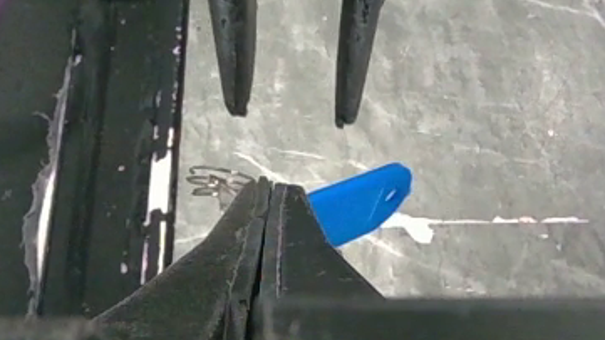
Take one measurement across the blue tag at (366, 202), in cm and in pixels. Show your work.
True span ~ 1.5 cm
Opposite edges: (355, 174), (377, 229)
Span in the image = sqrt((377 - 355)**2 + (229 - 174)**2) = 59 px
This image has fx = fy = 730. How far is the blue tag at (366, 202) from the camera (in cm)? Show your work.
Depth = focal length * true span / span in the image = 730 * 1.5 / 59 = 18.6 cm
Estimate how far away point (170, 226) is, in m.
0.381
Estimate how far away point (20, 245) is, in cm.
37.2
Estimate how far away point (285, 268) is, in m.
0.095
